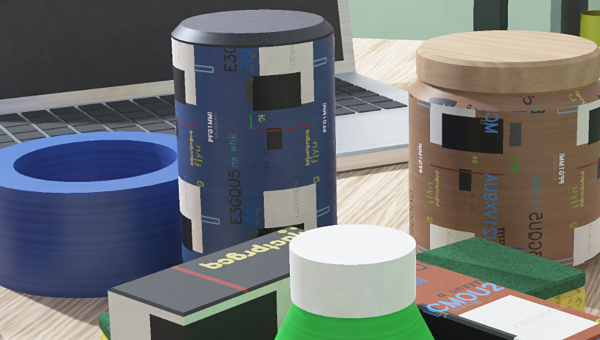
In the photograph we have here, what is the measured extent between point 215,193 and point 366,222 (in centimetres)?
16.5

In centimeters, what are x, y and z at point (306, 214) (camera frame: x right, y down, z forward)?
(0.3, 1.8, 56.4)

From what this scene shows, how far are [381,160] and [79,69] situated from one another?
0.241 metres

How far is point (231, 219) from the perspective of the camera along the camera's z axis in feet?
1.835

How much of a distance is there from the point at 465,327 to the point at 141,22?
60.5cm

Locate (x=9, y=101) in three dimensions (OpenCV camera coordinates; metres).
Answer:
(-0.190, -0.045, 0.918)

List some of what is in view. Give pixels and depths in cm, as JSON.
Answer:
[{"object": "can", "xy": [253, 126], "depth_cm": 54.7}, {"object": "jar", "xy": [506, 143], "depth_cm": 59.8}]

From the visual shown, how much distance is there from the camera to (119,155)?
2.268 feet

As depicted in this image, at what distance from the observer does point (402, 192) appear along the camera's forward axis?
0.759 m

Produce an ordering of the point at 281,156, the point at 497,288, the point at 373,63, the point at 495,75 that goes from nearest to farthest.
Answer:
the point at 497,288, the point at 281,156, the point at 495,75, the point at 373,63

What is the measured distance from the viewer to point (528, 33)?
659 mm

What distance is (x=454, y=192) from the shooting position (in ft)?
2.011

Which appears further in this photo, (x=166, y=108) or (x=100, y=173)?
(x=166, y=108)

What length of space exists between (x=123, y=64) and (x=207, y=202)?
0.403m

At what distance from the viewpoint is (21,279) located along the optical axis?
620mm

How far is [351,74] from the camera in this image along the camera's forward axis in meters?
1.009

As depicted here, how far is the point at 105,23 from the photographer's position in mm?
942

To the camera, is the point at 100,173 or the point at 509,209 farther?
the point at 100,173
